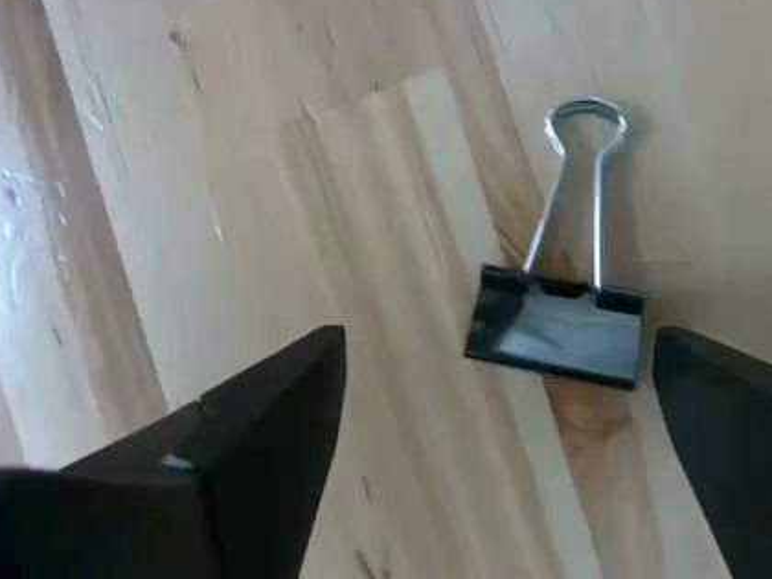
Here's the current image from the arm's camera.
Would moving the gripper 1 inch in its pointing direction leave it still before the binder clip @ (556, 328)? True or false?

false

